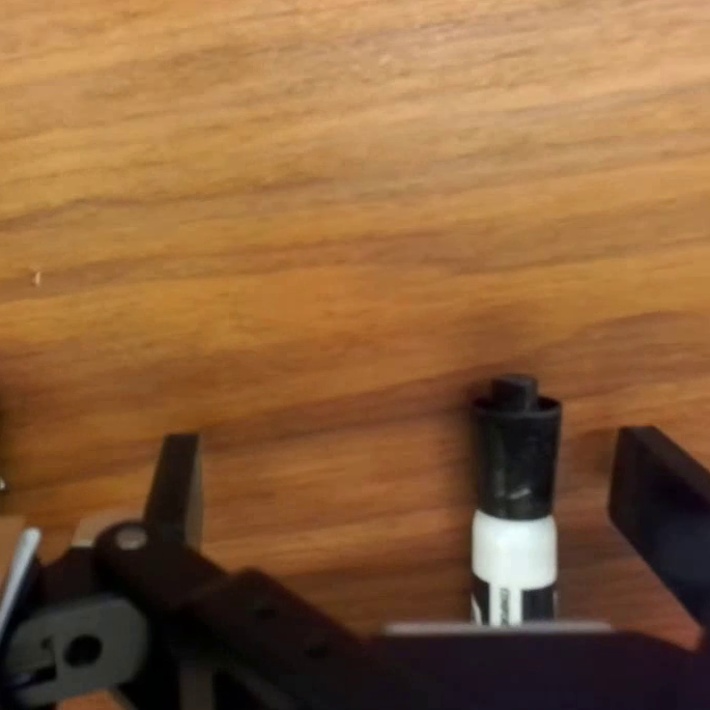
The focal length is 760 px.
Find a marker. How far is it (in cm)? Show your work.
Location: (515, 416)
Edge pixels: (478, 500), (552, 500)
Apparent size = 552 - 478 = 74 px
True size ≈ 1.5 cm
Distance = focal length * true size / apparent size = 760 * 1.5 / 74 = 15.4 cm
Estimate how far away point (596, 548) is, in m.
0.178
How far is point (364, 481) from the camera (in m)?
0.180
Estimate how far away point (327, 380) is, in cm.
17.6
